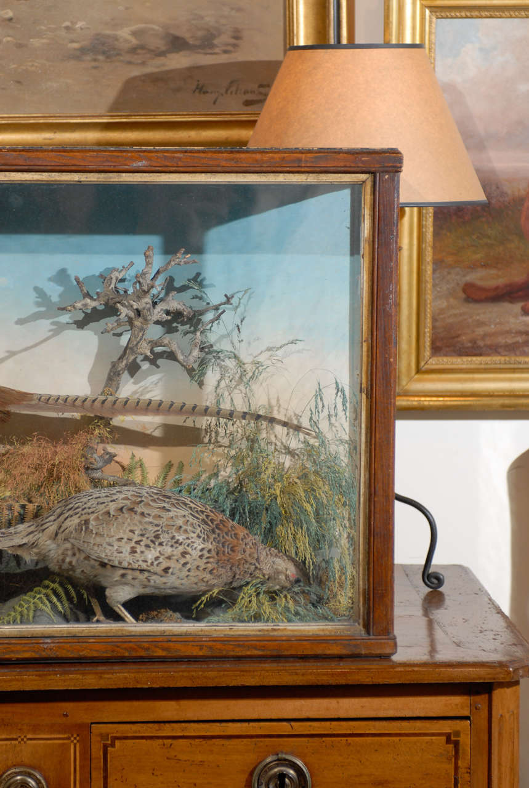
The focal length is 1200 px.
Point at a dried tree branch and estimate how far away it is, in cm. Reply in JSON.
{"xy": [148, 314], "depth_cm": 150.3}
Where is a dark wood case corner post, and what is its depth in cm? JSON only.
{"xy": [383, 405], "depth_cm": 151.2}
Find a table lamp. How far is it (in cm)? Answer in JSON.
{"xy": [371, 115], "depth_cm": 169.3}
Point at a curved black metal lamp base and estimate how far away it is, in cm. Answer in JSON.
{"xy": [427, 572], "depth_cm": 186.1}
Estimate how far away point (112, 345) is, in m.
1.505
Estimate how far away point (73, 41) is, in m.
2.146
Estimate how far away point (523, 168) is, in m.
2.159
